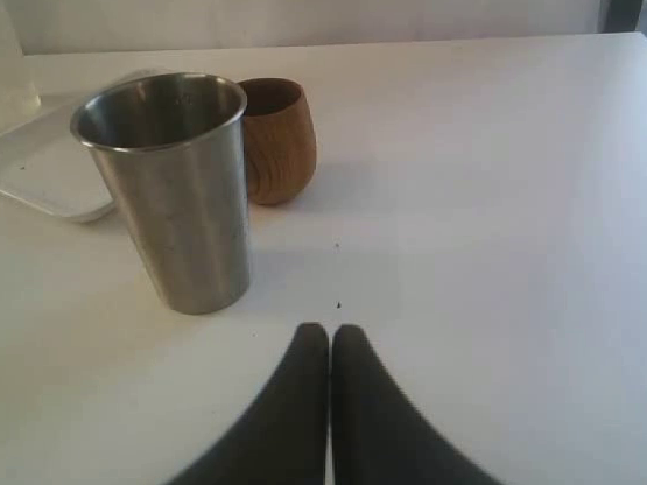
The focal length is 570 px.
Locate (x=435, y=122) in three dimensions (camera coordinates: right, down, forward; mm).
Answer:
(103, -110, 528)

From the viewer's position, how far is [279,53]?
0.710 m

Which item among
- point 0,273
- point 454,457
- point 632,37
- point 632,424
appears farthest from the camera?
point 632,37

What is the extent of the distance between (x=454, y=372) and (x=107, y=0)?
644 mm

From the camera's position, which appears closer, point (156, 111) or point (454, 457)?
point (454, 457)

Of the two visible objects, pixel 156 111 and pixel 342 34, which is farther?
pixel 342 34

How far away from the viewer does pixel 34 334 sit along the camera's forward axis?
34.4 cm

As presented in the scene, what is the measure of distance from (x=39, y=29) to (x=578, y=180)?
676mm

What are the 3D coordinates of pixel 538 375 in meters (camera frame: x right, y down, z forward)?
(0.108, 0.067, 0.294)

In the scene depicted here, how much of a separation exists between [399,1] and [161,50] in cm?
31.0

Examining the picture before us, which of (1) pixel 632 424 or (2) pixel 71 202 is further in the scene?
(2) pixel 71 202

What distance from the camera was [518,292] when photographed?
343 mm

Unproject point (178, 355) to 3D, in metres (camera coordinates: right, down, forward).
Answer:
(-0.081, 0.063, 0.323)

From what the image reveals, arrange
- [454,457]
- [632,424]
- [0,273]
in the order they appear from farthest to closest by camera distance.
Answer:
1. [0,273]
2. [632,424]
3. [454,457]

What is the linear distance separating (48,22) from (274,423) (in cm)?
80.0

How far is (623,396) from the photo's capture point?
28.1cm

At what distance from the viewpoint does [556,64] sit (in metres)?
0.614

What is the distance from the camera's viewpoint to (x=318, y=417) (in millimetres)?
85

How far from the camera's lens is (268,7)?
0.701m

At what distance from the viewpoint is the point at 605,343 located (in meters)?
0.308

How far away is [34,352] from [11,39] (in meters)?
0.367

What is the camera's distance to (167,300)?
344 millimetres

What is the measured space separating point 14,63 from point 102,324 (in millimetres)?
355
